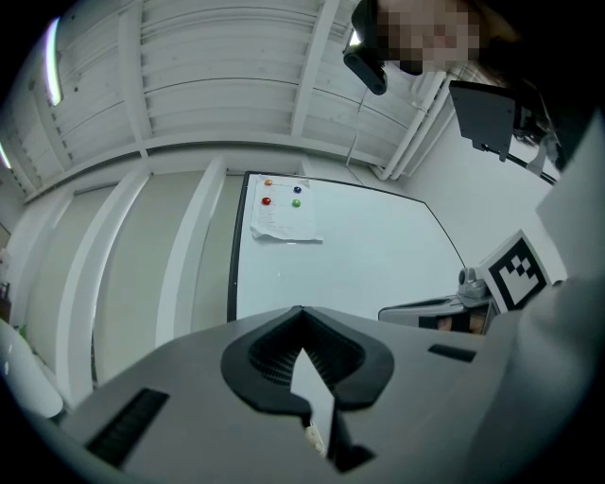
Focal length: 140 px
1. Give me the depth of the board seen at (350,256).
Around 41.2 centimeters
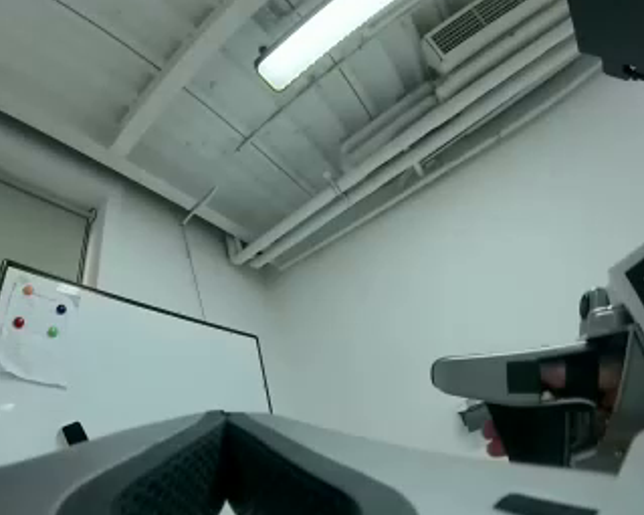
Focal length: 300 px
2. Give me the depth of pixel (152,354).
Around 90.7 centimeters
